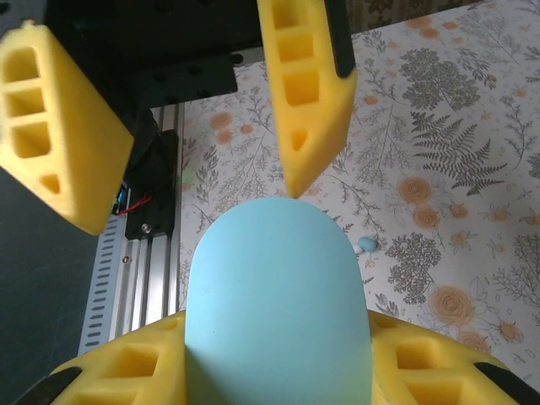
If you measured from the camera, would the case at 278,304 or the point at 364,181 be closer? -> The case at 278,304.
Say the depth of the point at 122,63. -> 139mm.
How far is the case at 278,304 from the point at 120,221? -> 485mm.
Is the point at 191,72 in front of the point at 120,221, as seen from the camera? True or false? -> True.
